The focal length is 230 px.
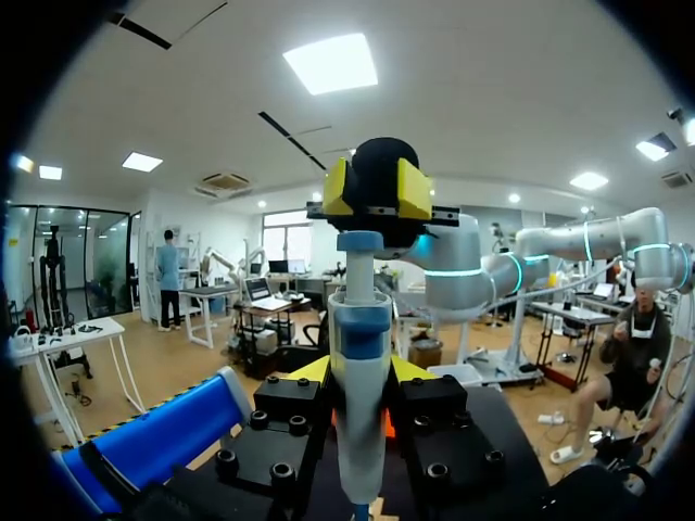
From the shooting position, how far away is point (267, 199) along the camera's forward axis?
4618 millimetres

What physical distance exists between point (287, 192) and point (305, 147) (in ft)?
6.036

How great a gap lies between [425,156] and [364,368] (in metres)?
3.378

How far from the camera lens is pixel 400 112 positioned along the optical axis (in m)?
1.867

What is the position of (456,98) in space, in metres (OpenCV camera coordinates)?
(0.878, -1.570, 1.507)

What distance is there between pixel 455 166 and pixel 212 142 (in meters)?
3.442

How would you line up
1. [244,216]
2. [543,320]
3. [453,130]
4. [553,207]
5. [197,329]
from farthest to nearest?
[244,216] → [553,207] → [543,320] → [197,329] → [453,130]

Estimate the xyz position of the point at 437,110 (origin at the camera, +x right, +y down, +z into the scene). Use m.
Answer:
(0.758, -1.580, 1.756)

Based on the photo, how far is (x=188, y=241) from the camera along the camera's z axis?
3804 millimetres

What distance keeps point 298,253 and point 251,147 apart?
3582mm

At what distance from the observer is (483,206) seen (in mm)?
4826

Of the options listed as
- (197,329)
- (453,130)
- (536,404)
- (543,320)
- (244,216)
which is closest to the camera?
(536,404)

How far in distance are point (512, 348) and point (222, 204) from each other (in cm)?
591.9

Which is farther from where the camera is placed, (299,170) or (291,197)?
(291,197)

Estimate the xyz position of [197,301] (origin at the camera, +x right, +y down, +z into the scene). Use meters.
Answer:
(-3.443, 0.629, 3.991)

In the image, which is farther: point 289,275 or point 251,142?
point 289,275

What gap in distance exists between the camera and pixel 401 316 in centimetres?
176.7

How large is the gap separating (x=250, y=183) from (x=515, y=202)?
5579 millimetres

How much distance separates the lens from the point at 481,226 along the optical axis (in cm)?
487.3

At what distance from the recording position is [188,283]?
12.276 ft

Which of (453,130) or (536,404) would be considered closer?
(536,404)

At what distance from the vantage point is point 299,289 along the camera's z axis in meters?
5.575

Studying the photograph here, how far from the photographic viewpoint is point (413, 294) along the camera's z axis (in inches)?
107.03
